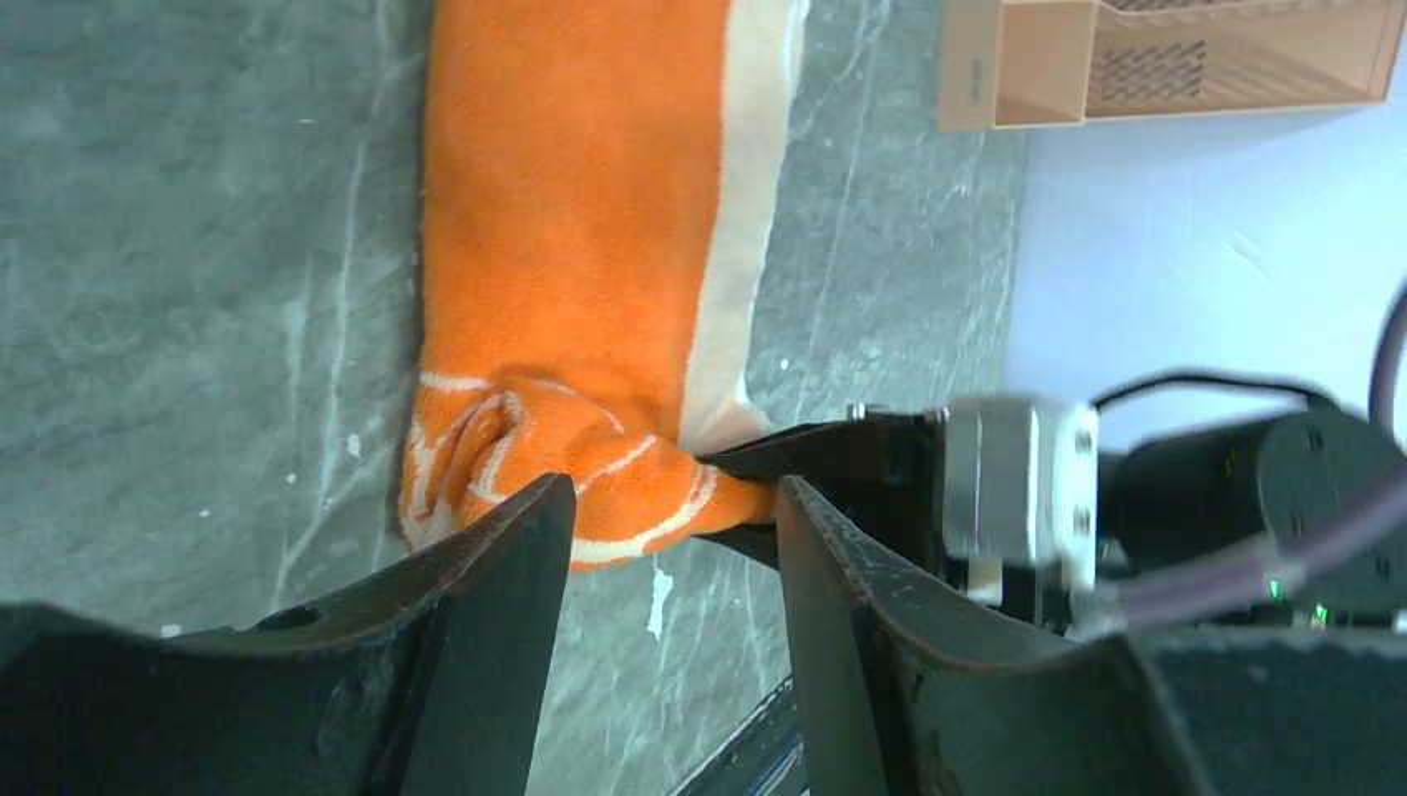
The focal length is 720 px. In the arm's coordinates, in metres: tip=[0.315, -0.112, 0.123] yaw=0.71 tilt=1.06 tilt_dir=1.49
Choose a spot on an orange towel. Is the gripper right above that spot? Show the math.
Orange towel: pixel (613, 100)
Going straight down, the gripper lands at: (375, 402)
Gap right in the picture: about 0.078 m
Gap up in the picture: about 0.097 m
Picture right, in the arm's axes = (cos(yaw), sin(yaw)) = (cos(0.71), sin(0.71)) = (0.758, 0.652)
Picture up, in the arm's axes = (-sin(yaw), cos(yaw)) = (-0.652, 0.758)
Move = gap right * picture right + gap up * picture up = 0.078 * (0.758, 0.652) + 0.097 * (-0.652, 0.758) = (-0.004, 0.124) m
New position = tip + move = (0.315, -0.112) + (-0.004, 0.124) = (0.311, 0.012) m
Distance to move = sqrt((-0.004)^2 + 0.124^2) = 0.124 m
Lined up (within 0.02 m)? 0.124 >= 0.02, so no
